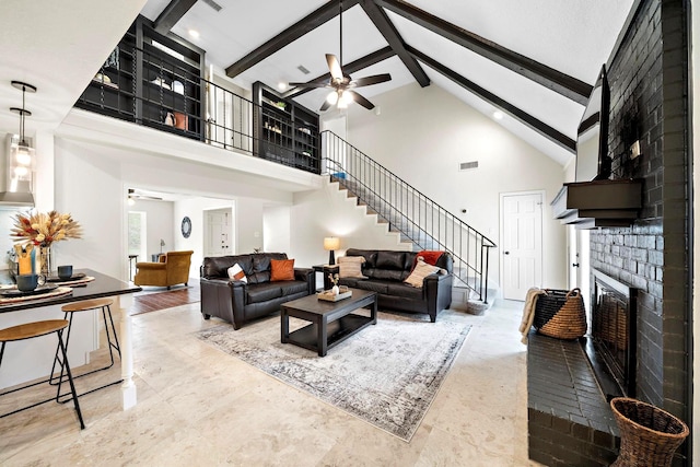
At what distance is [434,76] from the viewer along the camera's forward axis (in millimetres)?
5852

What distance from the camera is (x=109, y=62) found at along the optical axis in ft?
14.8

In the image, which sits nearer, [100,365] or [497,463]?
[497,463]

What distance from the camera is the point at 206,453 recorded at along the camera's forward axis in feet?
5.46

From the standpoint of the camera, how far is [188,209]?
8.81 m

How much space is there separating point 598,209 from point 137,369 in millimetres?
3786

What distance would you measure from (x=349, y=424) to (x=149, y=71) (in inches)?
258

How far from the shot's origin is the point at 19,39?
1604 mm

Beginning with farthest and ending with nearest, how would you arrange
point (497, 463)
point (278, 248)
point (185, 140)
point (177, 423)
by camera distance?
point (278, 248) > point (185, 140) > point (177, 423) > point (497, 463)

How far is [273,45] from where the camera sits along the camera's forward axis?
211 inches

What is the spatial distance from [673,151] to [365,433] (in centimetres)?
222

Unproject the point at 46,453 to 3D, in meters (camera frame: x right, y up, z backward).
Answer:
(-1.79, -1.30, -1.67)

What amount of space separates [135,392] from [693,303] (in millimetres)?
3345

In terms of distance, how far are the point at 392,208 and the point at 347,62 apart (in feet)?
11.1

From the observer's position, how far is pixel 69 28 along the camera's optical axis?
5.12 feet

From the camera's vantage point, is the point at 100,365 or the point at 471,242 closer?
the point at 100,365

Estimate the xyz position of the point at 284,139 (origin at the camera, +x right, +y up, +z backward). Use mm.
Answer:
(-1810, 2616, -7855)

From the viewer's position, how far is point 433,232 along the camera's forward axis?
6.31 m

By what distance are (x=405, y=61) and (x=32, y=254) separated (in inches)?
236

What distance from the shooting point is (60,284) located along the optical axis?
225 centimetres

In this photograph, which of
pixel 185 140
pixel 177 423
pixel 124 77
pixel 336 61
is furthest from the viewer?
pixel 124 77

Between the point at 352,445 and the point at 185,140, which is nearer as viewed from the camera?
the point at 352,445

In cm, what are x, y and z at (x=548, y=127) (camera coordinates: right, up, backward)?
(268, 143, -382)
